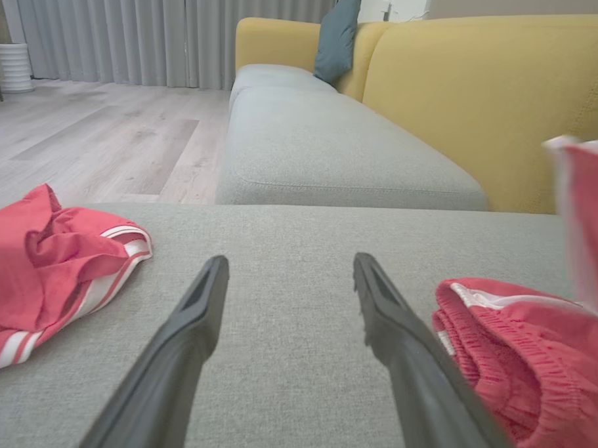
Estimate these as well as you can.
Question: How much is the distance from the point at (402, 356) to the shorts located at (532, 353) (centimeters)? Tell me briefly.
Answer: Just about 13.6 cm.

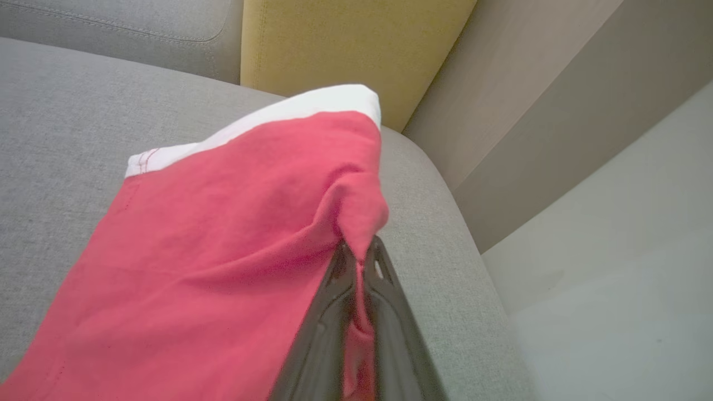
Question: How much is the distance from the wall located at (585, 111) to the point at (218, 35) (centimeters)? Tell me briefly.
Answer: Just about 56.9 cm.

